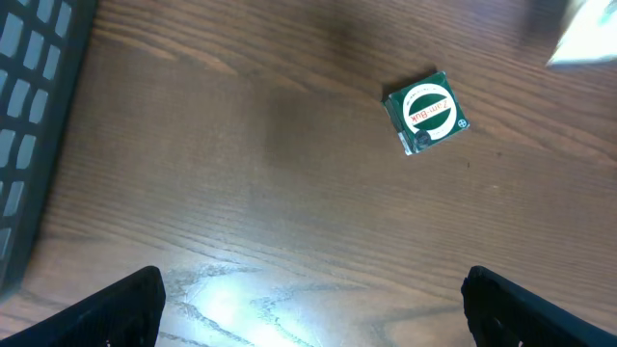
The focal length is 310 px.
1. From the tips of the fingers, how far forward along the approach axis is the green packet? [cm] Roughly is fine. Digits only.
23
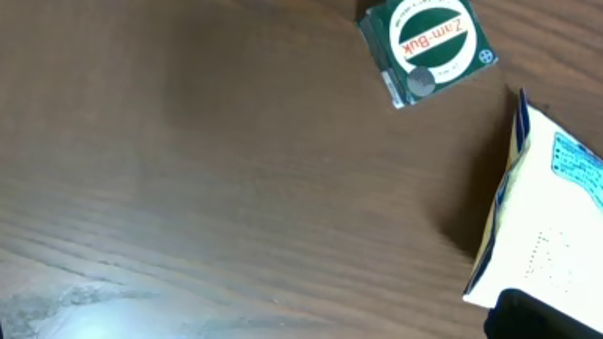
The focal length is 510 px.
2. From the tips of the fingers, how far forward along the approach axis is the green packet? [cm] Roughly is fine. Digits only.
23
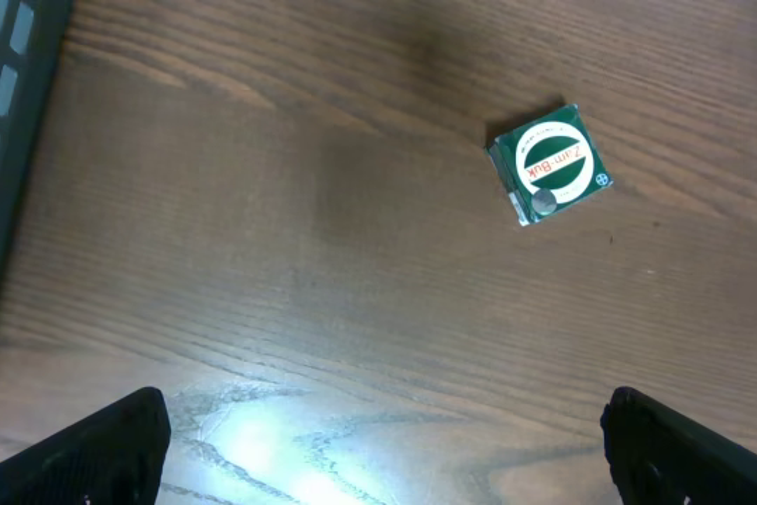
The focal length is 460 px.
3. From the tips of the fingers, how far forward along the approach axis is the green packet? [cm] Roughly is fine. Digits only.
23
